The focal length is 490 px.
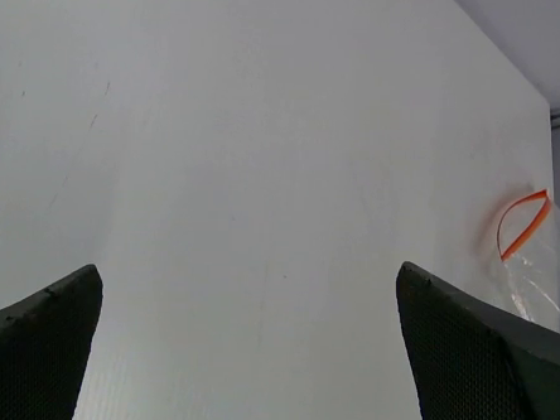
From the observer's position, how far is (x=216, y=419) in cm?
34.3

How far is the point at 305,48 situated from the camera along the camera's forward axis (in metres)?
0.463

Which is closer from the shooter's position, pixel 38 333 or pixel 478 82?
pixel 38 333

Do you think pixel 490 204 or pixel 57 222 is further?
pixel 490 204

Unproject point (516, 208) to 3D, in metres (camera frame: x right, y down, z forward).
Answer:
(0.345, -0.002, 0.738)

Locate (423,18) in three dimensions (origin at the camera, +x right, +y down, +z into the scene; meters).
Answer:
(0.179, -0.240, 0.628)

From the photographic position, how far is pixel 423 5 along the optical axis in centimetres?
63.2

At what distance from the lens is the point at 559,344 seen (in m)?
0.088

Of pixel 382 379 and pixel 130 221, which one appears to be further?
pixel 382 379

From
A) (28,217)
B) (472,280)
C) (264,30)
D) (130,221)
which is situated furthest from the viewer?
(472,280)

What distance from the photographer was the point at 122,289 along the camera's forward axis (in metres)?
0.307

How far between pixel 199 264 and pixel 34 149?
133mm

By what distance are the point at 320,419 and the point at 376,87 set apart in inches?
13.25

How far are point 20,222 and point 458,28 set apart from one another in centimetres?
63.1

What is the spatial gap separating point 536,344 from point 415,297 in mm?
48

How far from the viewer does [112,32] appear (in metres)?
0.327

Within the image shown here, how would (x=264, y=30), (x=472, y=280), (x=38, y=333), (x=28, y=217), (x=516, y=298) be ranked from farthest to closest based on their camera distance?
(x=516, y=298), (x=472, y=280), (x=264, y=30), (x=28, y=217), (x=38, y=333)

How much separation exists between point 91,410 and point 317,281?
21.3cm

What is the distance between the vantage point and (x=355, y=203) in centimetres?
48.0

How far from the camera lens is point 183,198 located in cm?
34.7

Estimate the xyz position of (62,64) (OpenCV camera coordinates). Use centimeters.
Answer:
(-13.6, -9.0, 29.9)

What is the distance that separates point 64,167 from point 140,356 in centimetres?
12.8

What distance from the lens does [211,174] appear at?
36.7 cm
